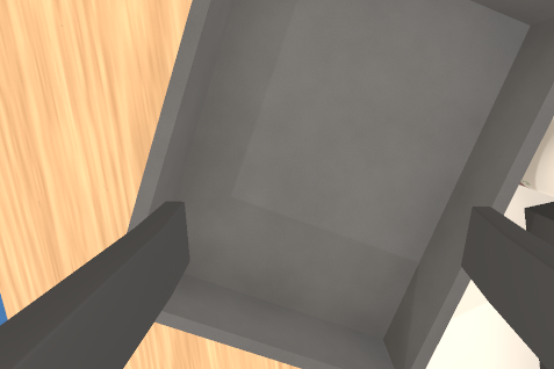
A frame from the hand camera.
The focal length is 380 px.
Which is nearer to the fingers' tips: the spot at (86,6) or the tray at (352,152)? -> The tray
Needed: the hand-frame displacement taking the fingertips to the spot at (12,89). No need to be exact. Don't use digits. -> Left eighteen centimetres / up four centimetres / forward twelve centimetres
